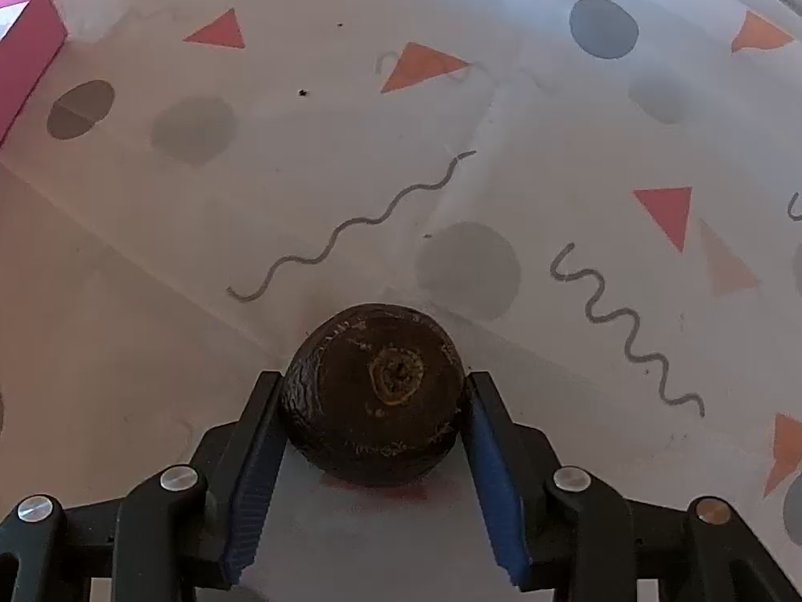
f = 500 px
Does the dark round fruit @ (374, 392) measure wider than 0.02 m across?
Yes.

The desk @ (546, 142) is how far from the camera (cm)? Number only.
16.2

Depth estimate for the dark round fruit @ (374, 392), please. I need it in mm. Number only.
105

